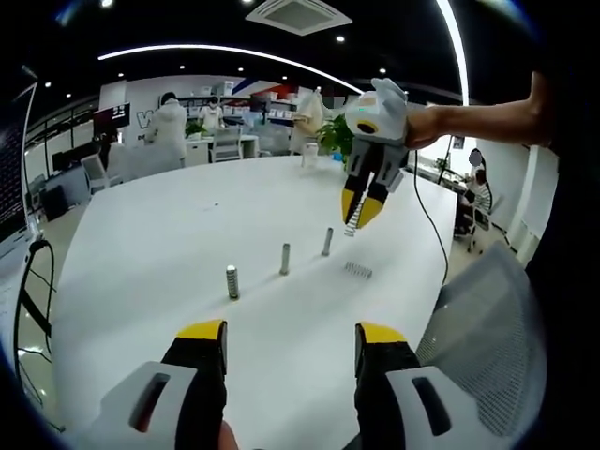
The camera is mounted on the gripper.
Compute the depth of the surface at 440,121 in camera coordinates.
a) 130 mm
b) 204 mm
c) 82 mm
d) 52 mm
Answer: b) 204 mm
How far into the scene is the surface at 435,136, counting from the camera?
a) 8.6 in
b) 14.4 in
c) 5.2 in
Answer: a) 8.6 in
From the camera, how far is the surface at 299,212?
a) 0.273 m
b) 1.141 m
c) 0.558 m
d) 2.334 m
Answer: c) 0.558 m
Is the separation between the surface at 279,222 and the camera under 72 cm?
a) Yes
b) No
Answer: a) Yes
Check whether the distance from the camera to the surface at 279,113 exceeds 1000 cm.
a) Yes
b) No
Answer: b) No
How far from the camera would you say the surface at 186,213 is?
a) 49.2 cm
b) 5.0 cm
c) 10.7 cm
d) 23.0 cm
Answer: a) 49.2 cm
